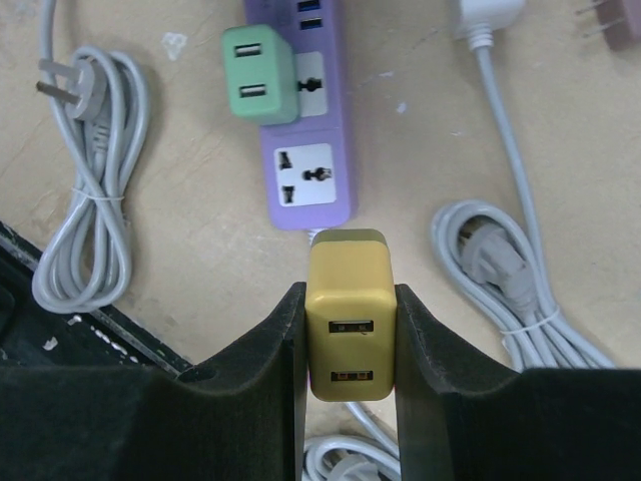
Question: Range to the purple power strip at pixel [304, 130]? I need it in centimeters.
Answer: About 24.7 centimeters.

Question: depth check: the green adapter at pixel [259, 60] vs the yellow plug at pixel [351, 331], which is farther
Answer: The green adapter.

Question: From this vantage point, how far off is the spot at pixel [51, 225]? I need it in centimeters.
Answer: About 32.9 centimeters.

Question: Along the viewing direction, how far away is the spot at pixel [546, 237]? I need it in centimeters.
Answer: About 25.7 centimeters.

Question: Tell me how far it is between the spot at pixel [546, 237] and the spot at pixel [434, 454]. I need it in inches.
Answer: About 9.3 inches.

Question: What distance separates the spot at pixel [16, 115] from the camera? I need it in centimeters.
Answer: About 32.0 centimeters.

